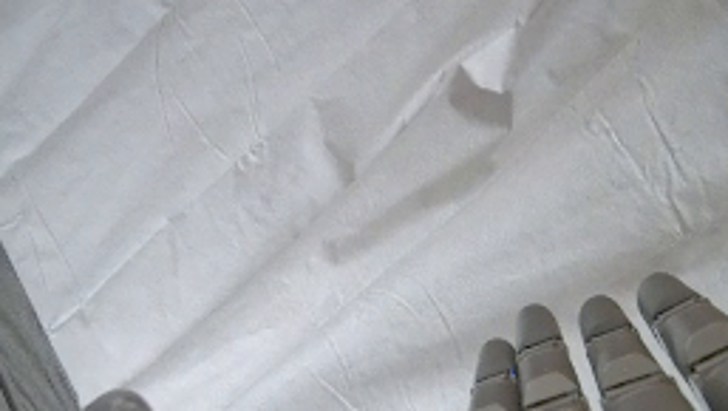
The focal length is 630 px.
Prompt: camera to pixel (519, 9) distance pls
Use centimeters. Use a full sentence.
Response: The distance between the lens and pixel (519, 9) is 65.4 centimeters.

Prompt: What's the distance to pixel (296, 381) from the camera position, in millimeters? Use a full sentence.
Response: The range from the camera to pixel (296, 381) is 704 millimeters.

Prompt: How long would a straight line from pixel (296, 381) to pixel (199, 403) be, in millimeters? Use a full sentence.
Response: Taking depth into account, pixel (296, 381) and pixel (199, 403) are 129 millimeters apart.

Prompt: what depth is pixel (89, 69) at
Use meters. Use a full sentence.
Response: Pixel (89, 69) is at a depth of 0.853 meters.

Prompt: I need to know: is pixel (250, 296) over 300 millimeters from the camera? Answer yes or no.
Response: yes

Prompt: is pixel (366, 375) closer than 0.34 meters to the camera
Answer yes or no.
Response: no

